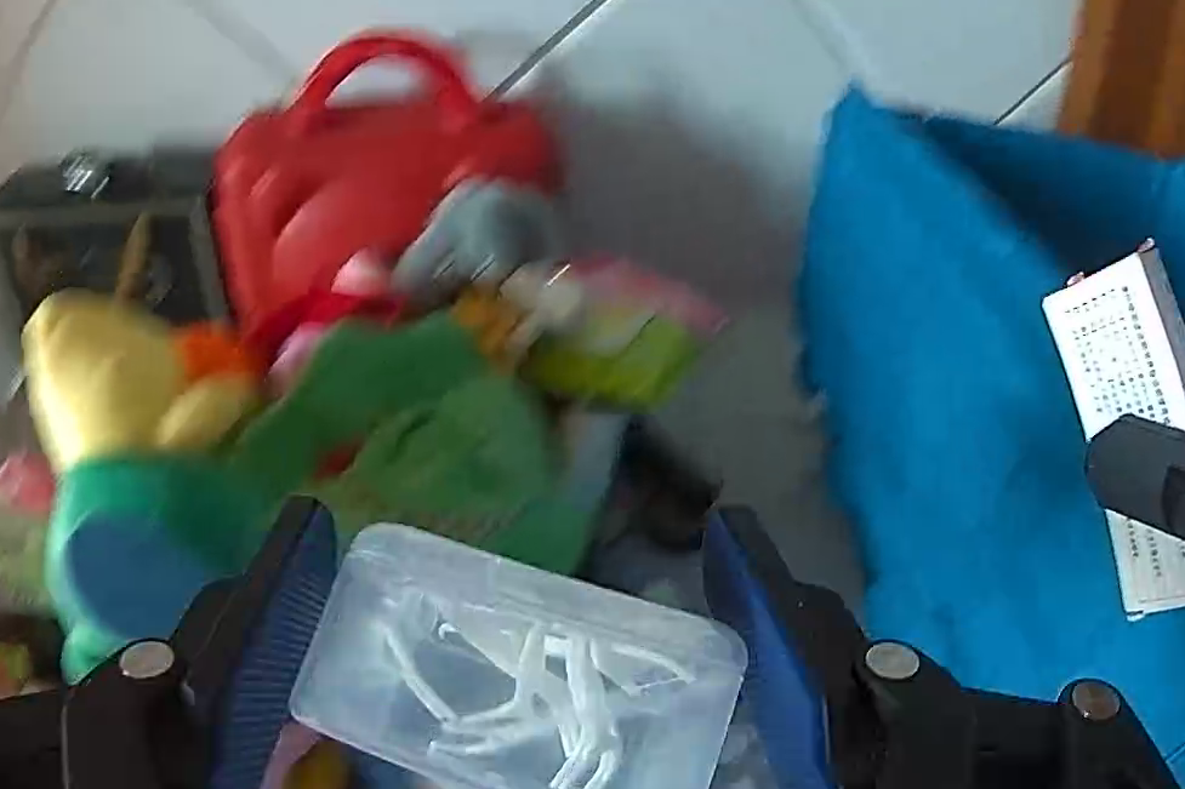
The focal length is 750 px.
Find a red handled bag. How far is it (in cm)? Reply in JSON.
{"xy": [382, 183], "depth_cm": 54.8}
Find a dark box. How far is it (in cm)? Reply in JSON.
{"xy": [91, 244], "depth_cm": 58.3}
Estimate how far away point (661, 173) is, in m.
0.743
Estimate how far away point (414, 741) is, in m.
0.097
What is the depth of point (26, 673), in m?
0.326
